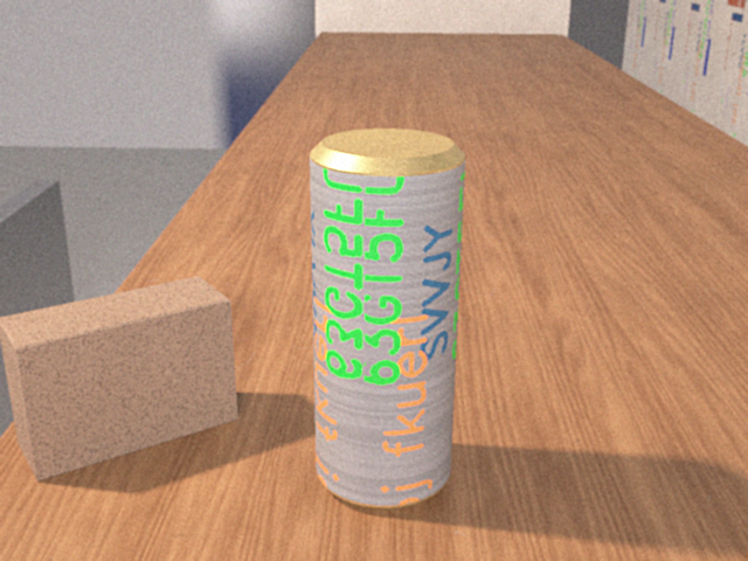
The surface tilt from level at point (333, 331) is 90°.
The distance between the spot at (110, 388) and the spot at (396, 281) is 13.3cm.
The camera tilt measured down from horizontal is 22°.
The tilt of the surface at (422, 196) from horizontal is 90°.
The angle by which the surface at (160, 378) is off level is 90°.
